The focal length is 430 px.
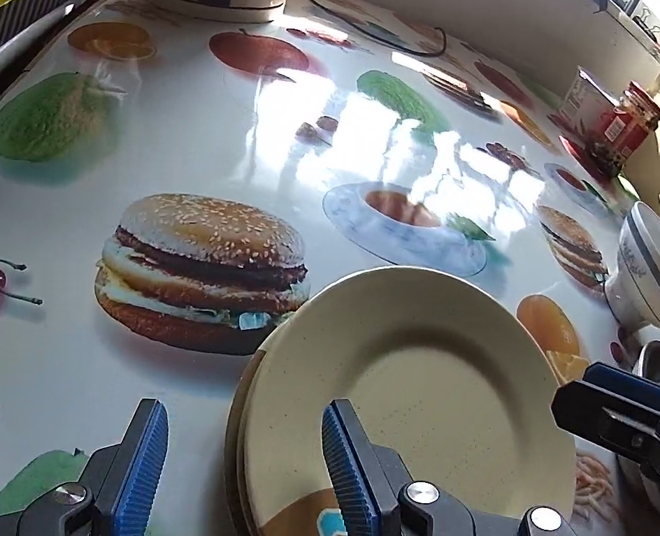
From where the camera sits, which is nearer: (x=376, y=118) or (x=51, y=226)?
(x=51, y=226)

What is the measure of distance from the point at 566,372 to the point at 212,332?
215 mm

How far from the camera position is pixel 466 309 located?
0.593 ft

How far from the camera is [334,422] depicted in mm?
105

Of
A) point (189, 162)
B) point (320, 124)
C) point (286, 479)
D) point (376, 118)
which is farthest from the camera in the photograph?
point (376, 118)

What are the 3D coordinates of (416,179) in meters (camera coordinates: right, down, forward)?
(0.059, -0.059, 0.283)

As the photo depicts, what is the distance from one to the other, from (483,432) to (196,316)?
0.423 ft

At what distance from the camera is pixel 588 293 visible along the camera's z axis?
0.300 meters

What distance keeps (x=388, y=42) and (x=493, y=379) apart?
398 mm

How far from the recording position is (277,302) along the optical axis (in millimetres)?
186

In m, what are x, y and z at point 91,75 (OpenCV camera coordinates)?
(-0.151, -0.133, 0.234)

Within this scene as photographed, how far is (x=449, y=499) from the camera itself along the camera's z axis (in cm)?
7.6

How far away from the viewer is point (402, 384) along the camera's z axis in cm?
15.8

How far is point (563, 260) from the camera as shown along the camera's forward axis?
30.8 centimetres

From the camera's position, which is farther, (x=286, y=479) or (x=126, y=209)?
(x=126, y=209)

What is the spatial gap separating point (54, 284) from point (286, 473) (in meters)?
0.120

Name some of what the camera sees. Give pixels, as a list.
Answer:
- red jar (628, 119)

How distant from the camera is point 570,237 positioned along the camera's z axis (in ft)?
1.106
